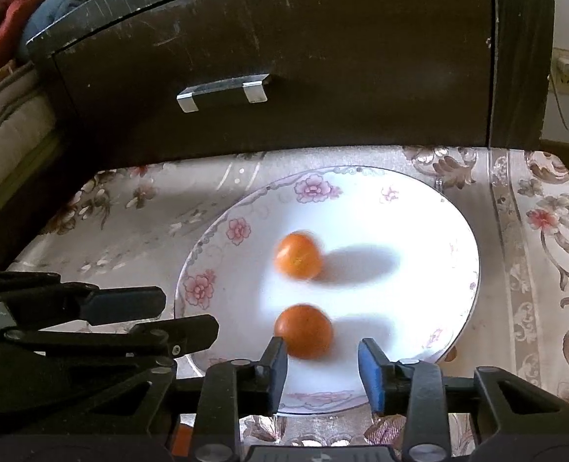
Is point (x=491, y=332) less than 27 centimetres from the camera?
=> Yes
Estimate how far from the lens point (x=307, y=355) is. A rough figure will do.
=> 19 centimetres
i need the depth for point (x=356, y=161)
A rough figure will do.
=> 31 centimetres
Tell me which of point (x=47, y=64) and point (x=271, y=92) sits nearer to the lens.
=> Point (x=271, y=92)
How much distance separates the camera from point (x=265, y=213)? A rough figure will do.
=> 28 centimetres
Point (x=356, y=161) is how far from point (x=466, y=333)? A rough figure will do.
=> 18 centimetres
